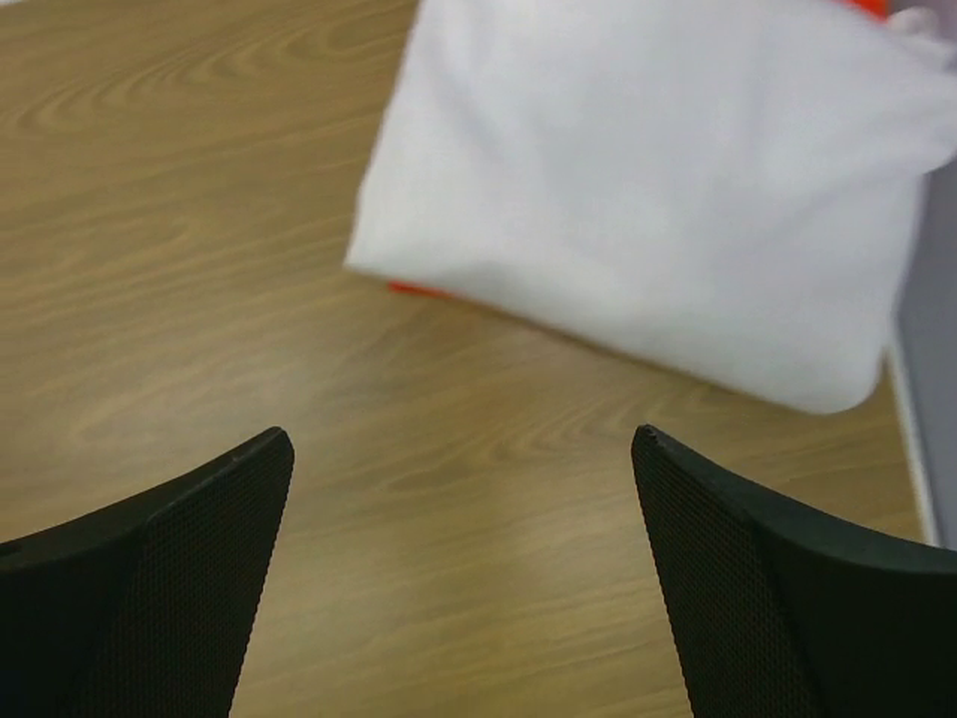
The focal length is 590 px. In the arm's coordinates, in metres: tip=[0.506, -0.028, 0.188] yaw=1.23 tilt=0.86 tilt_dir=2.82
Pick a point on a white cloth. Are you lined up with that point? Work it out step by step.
White cloth: pixel (679, 183)
Where the gripper would land if lowered straight down: (477, 395)
Offset right in the picture: about 0.090 m
Offset up in the picture: about 0.094 m
Picture right, in the arm's axes = (cos(yaw), sin(yaw)) = (cos(1.23), sin(1.23)) = (0.334, 0.942)
Picture up, in the arm's axes = (-sin(yaw), cos(yaw)) = (-0.942, 0.334)
Move = offset right * picture right + offset up * picture up = 0.090 * (0.334, 0.942) + 0.094 * (-0.942, 0.334) = (-0.058, 0.116) m
New position = tip + move = (0.506, -0.028) + (-0.058, 0.116) = (0.448, 0.088) m
Length of the move = sqrt((-0.058)^2 + 0.116^2) = 0.130 m
Lined up (within 0.02 m)? 0.130 >= 0.02, so no
